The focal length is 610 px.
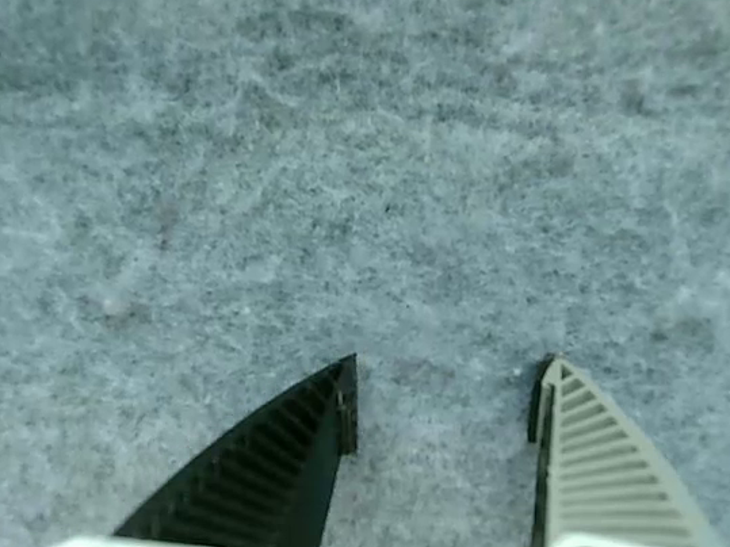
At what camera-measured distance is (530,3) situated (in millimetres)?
107

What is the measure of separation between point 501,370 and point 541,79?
0.054 metres

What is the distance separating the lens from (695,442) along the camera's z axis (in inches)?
4.57

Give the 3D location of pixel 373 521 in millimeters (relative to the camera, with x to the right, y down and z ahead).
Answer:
(2, 51, 126)

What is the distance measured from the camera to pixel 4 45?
0.119 m

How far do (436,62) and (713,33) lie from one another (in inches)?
1.87

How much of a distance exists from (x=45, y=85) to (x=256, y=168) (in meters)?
0.043

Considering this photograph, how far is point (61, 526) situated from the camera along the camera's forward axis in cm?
13.5

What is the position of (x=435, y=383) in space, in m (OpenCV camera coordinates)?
(0.014, 0.022, 0.120)

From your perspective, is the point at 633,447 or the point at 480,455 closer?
the point at 633,447

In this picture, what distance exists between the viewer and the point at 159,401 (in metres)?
0.127

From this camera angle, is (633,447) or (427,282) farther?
(427,282)

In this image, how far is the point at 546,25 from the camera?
0.107m

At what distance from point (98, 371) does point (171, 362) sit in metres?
0.016

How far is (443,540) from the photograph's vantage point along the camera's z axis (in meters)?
0.125

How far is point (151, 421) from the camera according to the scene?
12.8 cm

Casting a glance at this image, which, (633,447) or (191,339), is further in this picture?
(191,339)

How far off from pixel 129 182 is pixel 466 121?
0.065 m

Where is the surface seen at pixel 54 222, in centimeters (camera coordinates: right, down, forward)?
(-6.1, -1.0, 12.4)

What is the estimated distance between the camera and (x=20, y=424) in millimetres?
132
